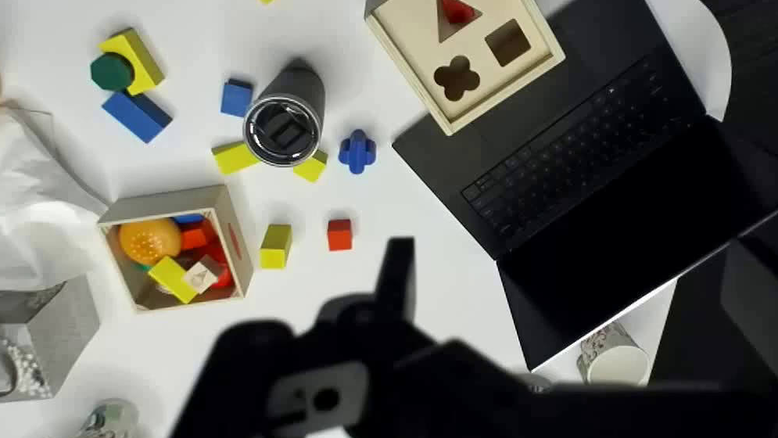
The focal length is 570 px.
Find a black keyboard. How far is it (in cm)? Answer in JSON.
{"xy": [617, 126], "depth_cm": 73.7}
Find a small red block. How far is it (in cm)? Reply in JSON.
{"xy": [339, 227], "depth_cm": 73.3}
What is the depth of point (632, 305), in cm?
58.3
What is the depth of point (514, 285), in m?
0.723
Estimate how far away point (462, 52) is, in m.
0.561
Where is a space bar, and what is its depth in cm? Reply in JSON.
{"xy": [582, 110], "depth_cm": 72.1}
